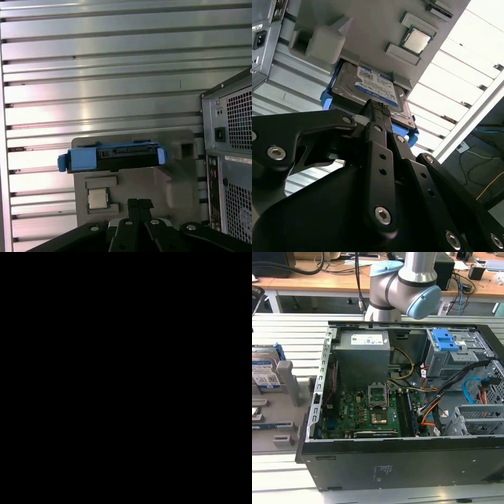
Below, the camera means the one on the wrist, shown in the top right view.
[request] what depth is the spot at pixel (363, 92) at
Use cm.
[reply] It's 24.1 cm away.
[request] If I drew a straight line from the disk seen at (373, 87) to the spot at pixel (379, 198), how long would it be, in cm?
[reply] Roughly 21.5 cm.
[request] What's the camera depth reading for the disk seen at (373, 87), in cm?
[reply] 27.1 cm, roughly.
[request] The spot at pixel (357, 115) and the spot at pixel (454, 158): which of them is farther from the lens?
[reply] Farther: the spot at pixel (454, 158)
